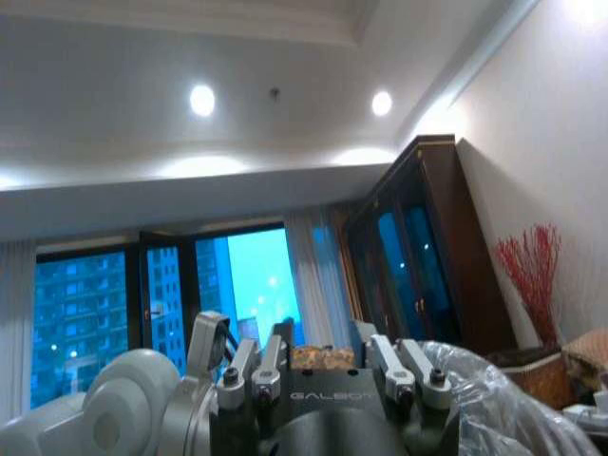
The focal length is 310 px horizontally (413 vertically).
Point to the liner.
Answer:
(503,400)

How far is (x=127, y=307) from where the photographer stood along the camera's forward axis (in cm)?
281.7
